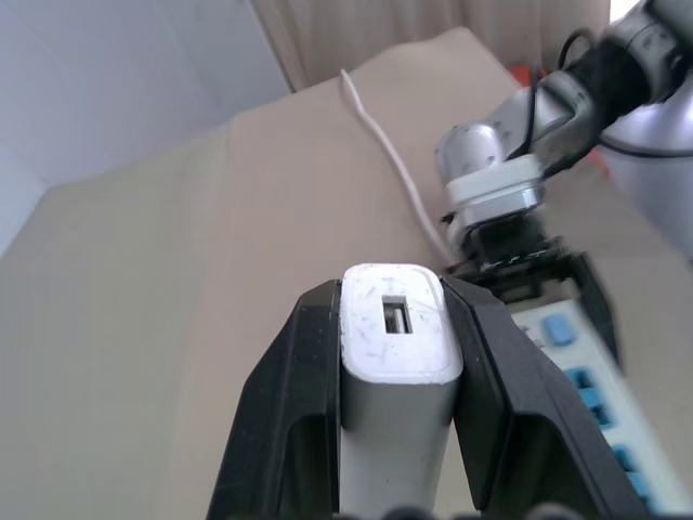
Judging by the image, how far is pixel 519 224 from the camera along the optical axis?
266mm

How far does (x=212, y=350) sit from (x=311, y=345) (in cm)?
33.2

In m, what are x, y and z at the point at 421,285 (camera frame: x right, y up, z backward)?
(0.016, -0.005, -0.090)

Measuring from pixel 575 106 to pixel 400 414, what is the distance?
1.004ft

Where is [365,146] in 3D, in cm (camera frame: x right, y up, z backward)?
(2.4, 14.1, -51.9)

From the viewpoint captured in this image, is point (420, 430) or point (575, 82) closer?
point (420, 430)

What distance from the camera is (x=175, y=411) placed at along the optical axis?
13.66 inches

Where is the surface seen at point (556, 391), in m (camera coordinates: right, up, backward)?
(0.032, -0.019, -0.063)

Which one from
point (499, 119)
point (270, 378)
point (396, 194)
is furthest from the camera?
point (396, 194)

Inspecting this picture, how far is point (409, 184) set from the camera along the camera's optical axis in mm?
436

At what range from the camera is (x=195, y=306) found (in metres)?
0.429

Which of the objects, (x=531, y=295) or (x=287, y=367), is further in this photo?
(x=531, y=295)

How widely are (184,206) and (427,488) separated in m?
0.557

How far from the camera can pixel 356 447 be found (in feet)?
0.272

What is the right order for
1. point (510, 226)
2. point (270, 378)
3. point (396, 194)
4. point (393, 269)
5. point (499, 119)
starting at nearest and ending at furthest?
point (270, 378), point (393, 269), point (510, 226), point (499, 119), point (396, 194)

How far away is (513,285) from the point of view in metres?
0.276

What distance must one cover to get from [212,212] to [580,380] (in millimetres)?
449

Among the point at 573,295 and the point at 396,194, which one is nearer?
the point at 573,295

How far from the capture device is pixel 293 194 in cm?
50.4

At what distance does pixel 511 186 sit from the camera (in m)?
0.232

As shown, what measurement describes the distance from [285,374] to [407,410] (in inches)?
0.92

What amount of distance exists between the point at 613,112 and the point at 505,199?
150mm

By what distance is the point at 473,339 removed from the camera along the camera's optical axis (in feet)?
0.238
